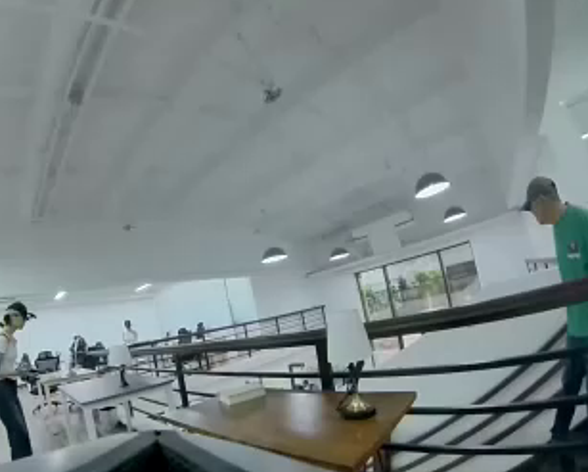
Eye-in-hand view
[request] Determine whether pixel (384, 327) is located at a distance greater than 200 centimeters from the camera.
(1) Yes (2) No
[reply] (2) No
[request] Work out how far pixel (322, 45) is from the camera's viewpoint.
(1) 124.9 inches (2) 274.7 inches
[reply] (1) 124.9 inches
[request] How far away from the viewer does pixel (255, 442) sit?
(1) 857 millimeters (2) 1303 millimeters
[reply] (1) 857 millimeters
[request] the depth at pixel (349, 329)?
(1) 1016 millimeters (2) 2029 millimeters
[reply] (1) 1016 millimeters
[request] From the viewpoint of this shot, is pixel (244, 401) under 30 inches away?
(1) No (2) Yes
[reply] (1) No
